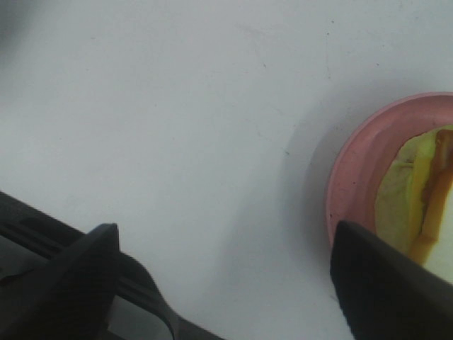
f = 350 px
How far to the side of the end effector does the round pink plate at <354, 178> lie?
Roughly 4.5 inches right.
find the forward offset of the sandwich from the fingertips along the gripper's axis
Around 5.8 inches to go.
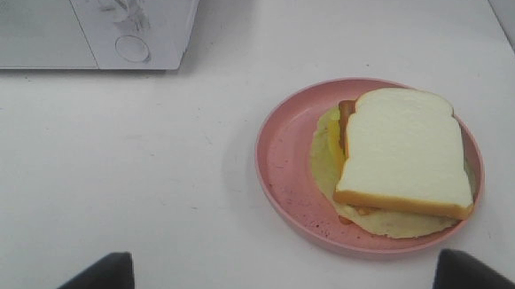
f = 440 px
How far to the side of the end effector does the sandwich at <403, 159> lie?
Roughly 4.3 inches right.
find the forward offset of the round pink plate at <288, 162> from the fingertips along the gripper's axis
Around 12.4 inches to go.
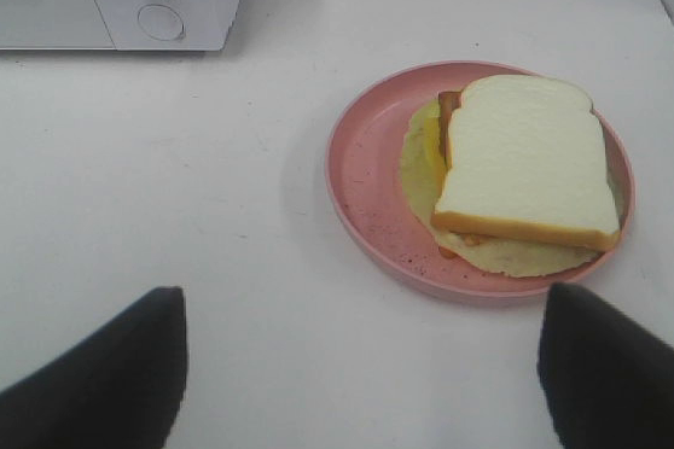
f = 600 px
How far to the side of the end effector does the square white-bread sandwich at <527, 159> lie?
Roughly 4.4 inches right.
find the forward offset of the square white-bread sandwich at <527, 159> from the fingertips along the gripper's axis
Around 10.4 inches to go.
